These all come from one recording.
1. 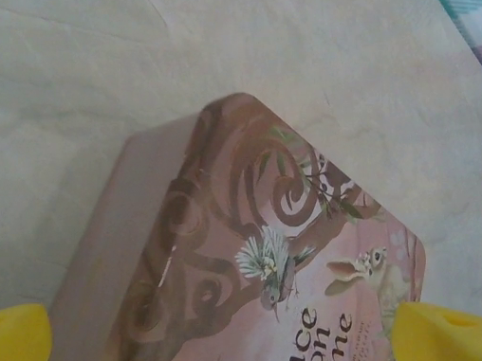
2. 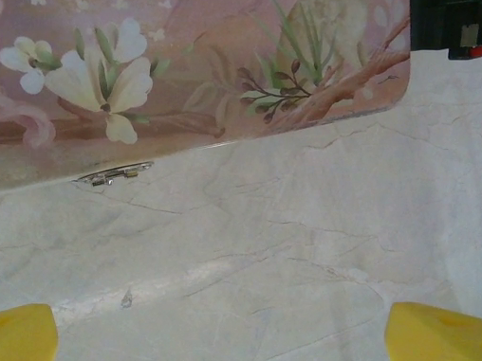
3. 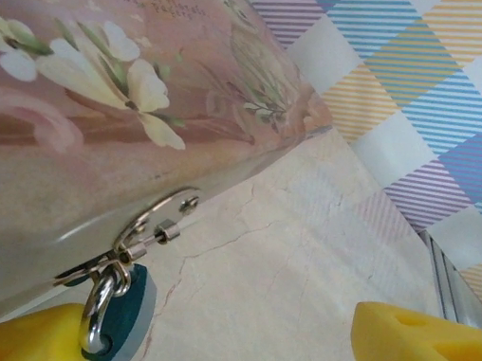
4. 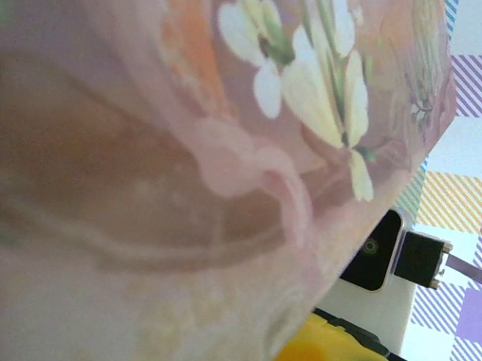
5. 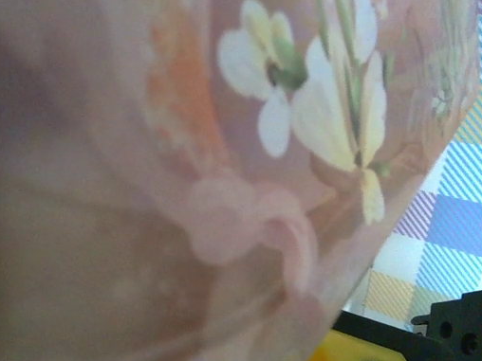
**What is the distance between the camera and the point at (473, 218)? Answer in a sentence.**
The image puts the point at (473, 218) at a depth of 59.8 cm.

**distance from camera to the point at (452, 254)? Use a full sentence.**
The distance from the camera to the point at (452, 254) comes out to 62.9 cm.

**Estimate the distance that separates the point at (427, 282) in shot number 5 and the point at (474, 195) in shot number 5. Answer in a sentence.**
The real-world distance between the point at (427, 282) in shot number 5 and the point at (474, 195) in shot number 5 is approximately 17.6 cm.

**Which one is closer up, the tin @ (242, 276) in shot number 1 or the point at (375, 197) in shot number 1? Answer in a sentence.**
Of the point at (375, 197) in shot number 1 and the tin @ (242, 276) in shot number 1, the one nearer the lens is the tin @ (242, 276) in shot number 1.

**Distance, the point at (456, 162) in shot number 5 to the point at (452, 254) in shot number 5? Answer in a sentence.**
The estimated distance from the point at (452, 254) in shot number 5 to the point at (456, 162) in shot number 5 is 15.5 cm.

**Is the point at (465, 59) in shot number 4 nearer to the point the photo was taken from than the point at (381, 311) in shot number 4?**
No.

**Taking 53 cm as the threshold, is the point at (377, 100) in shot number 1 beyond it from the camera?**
No.

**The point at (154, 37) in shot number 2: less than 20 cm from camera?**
Yes.

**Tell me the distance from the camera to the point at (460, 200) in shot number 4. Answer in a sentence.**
The point at (460, 200) in shot number 4 appears at a camera distance of 59.4 cm.

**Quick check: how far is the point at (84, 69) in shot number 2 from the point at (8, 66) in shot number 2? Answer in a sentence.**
Measured point to point, the point at (84, 69) in shot number 2 and the point at (8, 66) in shot number 2 are 1.7 cm apart.

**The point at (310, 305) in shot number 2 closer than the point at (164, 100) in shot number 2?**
No.

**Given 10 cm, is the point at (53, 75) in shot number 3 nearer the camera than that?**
Yes.

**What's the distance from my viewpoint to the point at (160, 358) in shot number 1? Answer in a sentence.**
As far as I can tell, the point at (160, 358) in shot number 1 is 11.1 cm from the camera.

